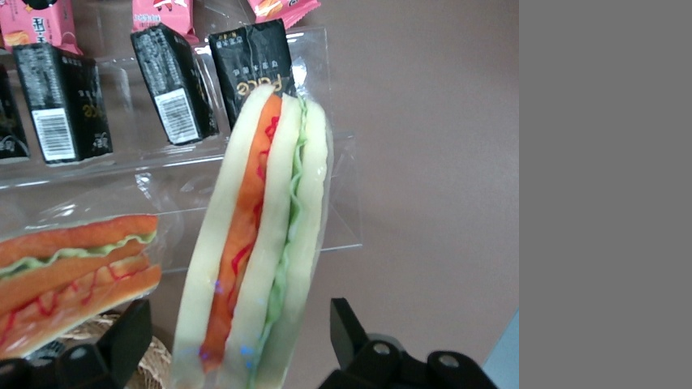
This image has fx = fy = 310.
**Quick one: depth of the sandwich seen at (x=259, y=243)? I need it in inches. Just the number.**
5

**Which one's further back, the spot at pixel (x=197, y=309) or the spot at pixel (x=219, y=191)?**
spot at pixel (x=219, y=191)

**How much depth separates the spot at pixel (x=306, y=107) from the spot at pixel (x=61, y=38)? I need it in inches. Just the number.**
3

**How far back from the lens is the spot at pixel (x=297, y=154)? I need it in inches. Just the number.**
6

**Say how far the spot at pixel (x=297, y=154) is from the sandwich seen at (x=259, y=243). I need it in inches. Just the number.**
2

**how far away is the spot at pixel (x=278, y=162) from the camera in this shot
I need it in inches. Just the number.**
6

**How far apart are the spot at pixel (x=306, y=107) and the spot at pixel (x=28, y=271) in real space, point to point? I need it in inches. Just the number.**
6

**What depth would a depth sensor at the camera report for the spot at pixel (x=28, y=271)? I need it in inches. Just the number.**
5

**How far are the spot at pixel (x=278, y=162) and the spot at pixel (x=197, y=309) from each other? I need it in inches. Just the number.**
3

